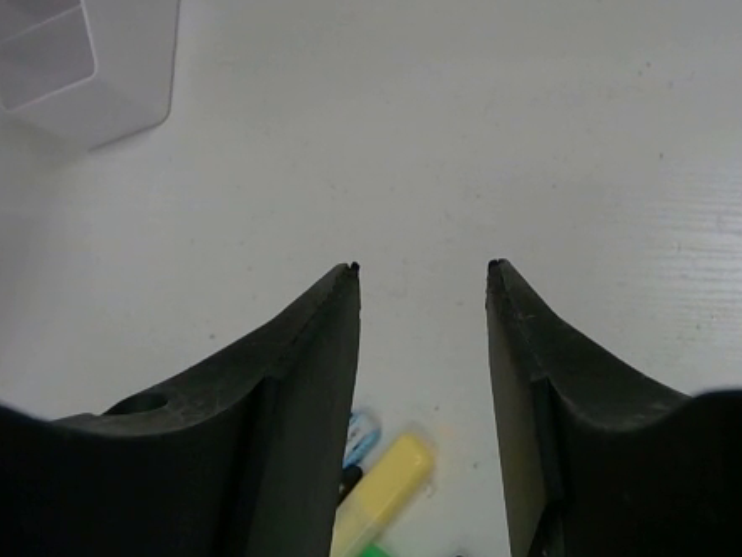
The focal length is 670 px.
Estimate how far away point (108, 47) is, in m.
0.47
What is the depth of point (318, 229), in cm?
42.7
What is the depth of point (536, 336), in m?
0.10
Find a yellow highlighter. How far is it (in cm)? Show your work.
Pixel: (393, 482)
Endpoints: (351, 493), (388, 524)
Size in the image = √((388 - 351)² + (524 - 493)²) = 48 px
Physical size ≈ 2.4 cm
Distance = focal length · physical size / size in the image = 670 · 2.4 / 48 = 33.5 cm
